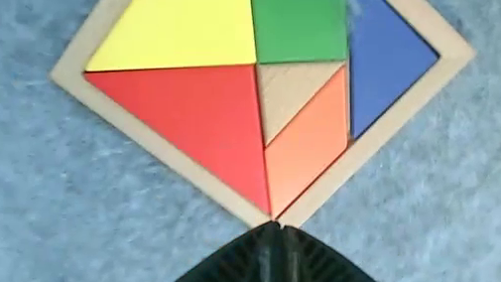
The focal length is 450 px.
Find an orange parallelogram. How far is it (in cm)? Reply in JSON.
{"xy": [313, 146], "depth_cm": 18.9}
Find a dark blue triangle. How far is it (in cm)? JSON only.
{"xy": [383, 57], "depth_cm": 17.5}
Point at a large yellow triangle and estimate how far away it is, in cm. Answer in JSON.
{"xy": [180, 12], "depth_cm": 16.7}
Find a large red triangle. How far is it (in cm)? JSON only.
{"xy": [189, 121], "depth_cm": 18.3}
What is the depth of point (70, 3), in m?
0.174
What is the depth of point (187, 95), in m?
0.179
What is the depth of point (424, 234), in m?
0.215
